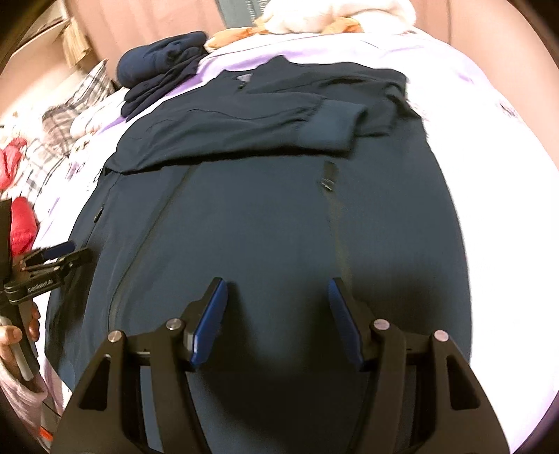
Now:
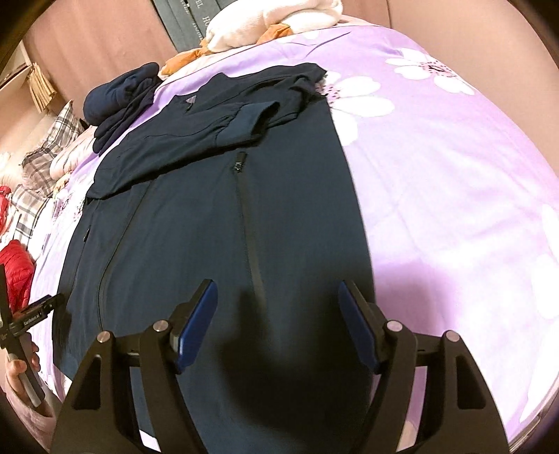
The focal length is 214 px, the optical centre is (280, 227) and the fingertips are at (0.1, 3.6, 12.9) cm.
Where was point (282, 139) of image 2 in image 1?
[382, 159]
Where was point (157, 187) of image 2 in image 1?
[201, 176]
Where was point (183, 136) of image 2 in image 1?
[241, 119]
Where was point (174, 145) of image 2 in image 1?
[230, 128]
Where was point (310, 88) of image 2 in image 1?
[404, 101]
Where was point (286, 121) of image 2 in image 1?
[379, 134]
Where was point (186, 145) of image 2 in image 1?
[249, 132]
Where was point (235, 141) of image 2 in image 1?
[324, 147]
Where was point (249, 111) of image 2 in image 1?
[335, 110]
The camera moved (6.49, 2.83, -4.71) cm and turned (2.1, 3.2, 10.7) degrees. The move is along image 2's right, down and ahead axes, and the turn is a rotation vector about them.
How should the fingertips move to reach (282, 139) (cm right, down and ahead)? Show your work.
Same point in image 1: (382, 159)
Lens distortion: too large to triangulate
Estimated depth ≈ 22.0 cm
Right of the camera ≈ 0.2 cm
Down from the camera ≈ -9.6 cm
From the fingertips = (right, down, depth) − fingertips = (0.2, -9.6, 22.0) − (0.1, 3.6, 12.9) = (0.1, -13.2, 9.1) cm
If I closed now, would that point be between the fingertips? no
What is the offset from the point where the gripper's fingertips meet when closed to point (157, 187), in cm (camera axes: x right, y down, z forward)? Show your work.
Same point in image 1: (201, 176)
Lens distortion: too large to triangulate
Estimated depth ≈ 24.5 cm
Right of the camera ≈ -16.2 cm
Down from the camera ≈ -5.3 cm
From the fingertips = (right, down, depth) − fingertips = (-16.2, -5.3, 24.5) − (0.1, 3.6, 12.9) = (-16.3, -8.9, 11.6) cm
If I closed now, would that point be between the fingertips? no
